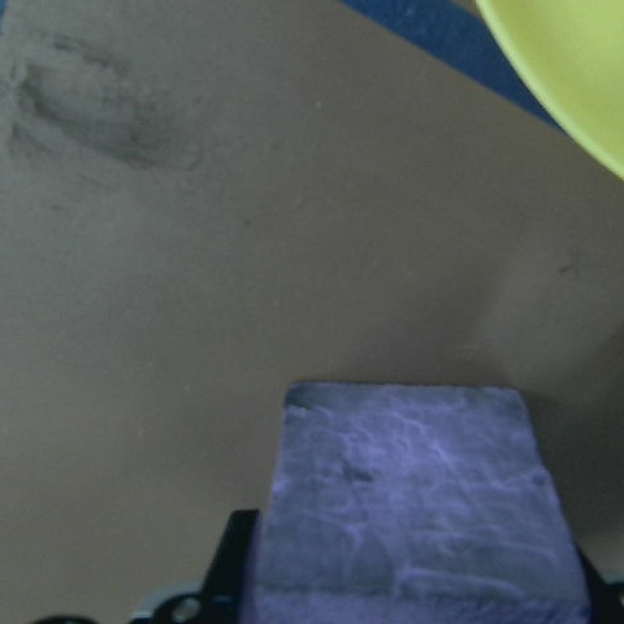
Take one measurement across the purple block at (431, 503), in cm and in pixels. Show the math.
Actual size: about 5.7 cm
Edge pixels: (269, 503), (559, 503)
Apparent size = 559 - 269 = 290 px
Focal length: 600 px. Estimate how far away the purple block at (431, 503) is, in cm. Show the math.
Depth = focal length * actual size / apparent size = 600 * 5.7 / 290 = 11.8 cm
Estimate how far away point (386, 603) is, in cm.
10.0
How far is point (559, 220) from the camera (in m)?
0.136
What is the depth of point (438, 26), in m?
0.120
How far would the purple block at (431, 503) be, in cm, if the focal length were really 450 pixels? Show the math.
Depth = focal length * actual size / apparent size = 450 * 5.7 / 290 = 8.8 cm
